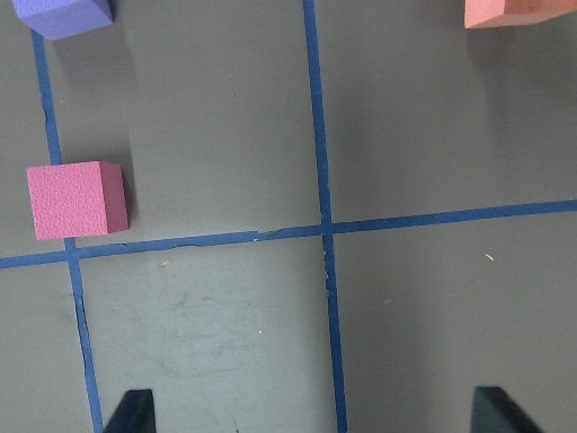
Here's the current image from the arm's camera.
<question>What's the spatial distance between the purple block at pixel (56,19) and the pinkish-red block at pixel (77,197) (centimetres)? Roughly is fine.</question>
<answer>14 cm</answer>
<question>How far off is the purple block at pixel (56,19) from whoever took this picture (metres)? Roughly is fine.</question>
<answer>0.42 m</answer>
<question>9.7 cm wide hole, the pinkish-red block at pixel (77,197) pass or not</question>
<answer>yes</answer>
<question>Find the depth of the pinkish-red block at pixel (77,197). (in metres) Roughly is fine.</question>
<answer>0.43 m</answer>
